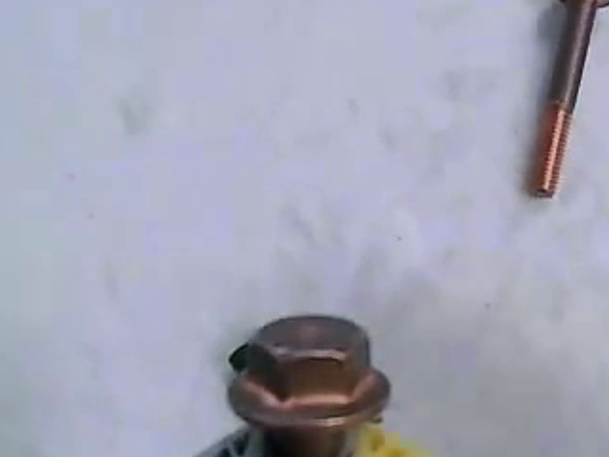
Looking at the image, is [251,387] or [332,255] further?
[332,255]

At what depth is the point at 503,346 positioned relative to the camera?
269 millimetres

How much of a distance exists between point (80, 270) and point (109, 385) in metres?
0.040

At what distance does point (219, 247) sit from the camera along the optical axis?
0.287 metres

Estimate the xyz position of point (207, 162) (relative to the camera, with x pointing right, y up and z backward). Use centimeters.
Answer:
(-3.2, 2.2, -29.3)

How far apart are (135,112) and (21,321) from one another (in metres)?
0.079

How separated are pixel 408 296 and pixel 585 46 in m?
0.097

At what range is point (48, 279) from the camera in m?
0.291

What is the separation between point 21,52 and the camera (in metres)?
0.307

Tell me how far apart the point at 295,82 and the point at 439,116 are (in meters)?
0.050

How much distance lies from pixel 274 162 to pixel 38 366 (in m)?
0.103

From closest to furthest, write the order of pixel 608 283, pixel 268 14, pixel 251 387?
1. pixel 251 387
2. pixel 608 283
3. pixel 268 14

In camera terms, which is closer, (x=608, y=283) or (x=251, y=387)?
(x=251, y=387)

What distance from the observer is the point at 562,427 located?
0.262 meters

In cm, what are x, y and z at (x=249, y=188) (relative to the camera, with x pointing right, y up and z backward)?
(-1.8, 1.3, -28.9)

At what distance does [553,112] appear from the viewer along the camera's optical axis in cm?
27.2

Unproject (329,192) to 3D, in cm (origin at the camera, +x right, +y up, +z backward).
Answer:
(0.8, 1.2, -28.6)

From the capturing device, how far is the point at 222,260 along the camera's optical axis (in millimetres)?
286

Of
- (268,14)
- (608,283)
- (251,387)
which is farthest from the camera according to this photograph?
(268,14)

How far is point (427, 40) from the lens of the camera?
0.291 m

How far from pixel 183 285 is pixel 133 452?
0.057 meters

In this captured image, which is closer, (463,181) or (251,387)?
(251,387)

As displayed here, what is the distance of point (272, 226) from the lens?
0.286 meters
